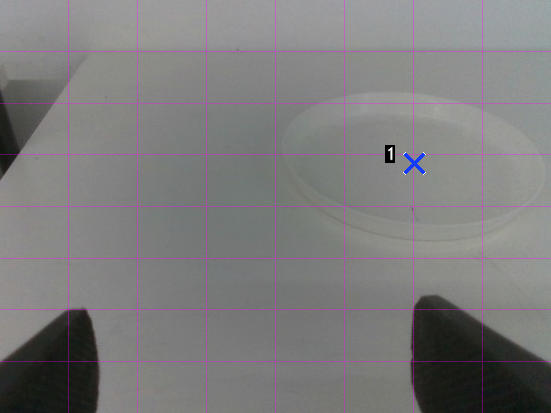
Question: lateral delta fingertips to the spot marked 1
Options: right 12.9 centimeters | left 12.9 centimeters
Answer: right 12.9 centimeters

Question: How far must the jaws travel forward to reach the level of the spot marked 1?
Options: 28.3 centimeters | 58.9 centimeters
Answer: 28.3 centimeters

